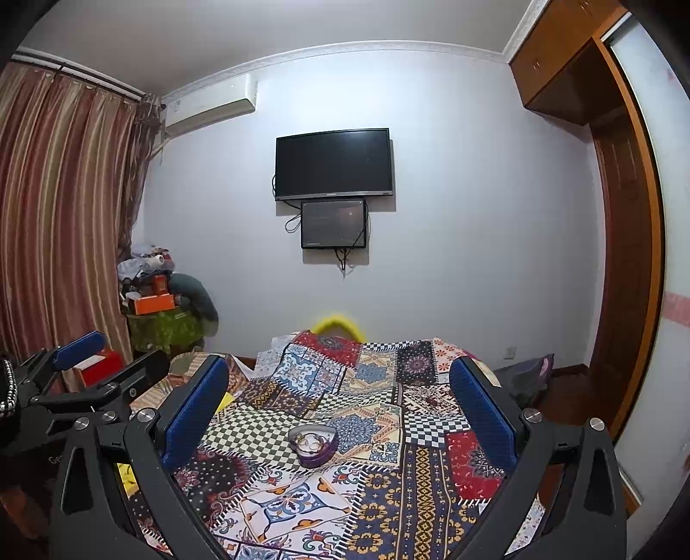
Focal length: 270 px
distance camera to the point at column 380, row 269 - 161 centimeters
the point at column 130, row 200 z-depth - 163 centimeters
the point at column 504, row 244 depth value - 145 centimeters
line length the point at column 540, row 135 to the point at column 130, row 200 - 322 centimeters
